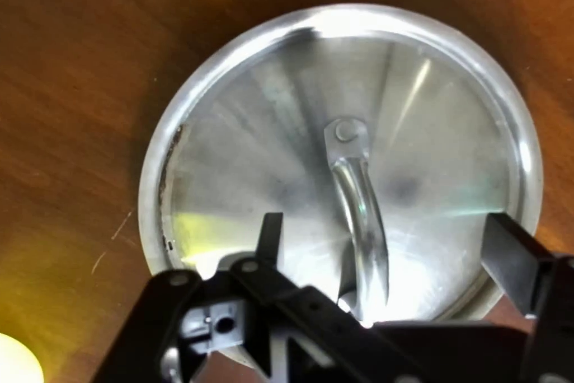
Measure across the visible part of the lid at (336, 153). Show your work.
Actual span ≈ 17.8 cm
Edges: (163, 117), (541, 196)
Span in pixels = √((541 - 163)² + (196 - 117)²) = 386 px
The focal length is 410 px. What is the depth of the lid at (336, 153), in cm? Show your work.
Distance = focal length · actual span / span in pixels = 410 · 17.8 / 386 = 18.9 cm
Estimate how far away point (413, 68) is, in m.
0.176
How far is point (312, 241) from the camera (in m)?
0.197
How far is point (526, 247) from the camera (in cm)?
13.1
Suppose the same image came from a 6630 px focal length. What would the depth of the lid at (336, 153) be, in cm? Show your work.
Distance = focal length · actual span / span in pixels = 6630 · 17.8 / 386 = 305.7 cm
